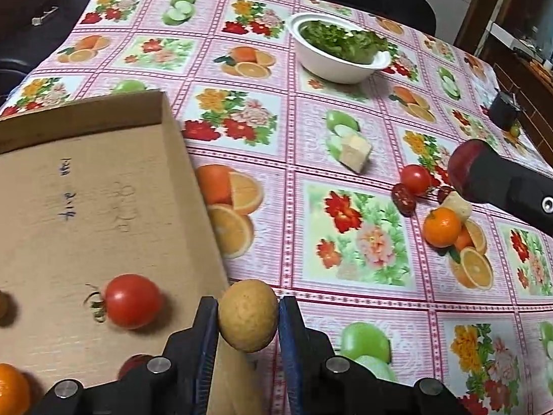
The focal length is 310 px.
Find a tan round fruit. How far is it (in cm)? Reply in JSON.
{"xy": [247, 308], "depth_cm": 10.9}
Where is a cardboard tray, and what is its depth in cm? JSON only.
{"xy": [110, 159], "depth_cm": 25.1}
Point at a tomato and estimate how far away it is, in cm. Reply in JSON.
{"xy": [132, 299], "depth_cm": 15.8}
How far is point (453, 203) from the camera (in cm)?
24.2
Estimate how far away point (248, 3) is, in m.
0.422
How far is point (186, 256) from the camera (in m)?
0.212
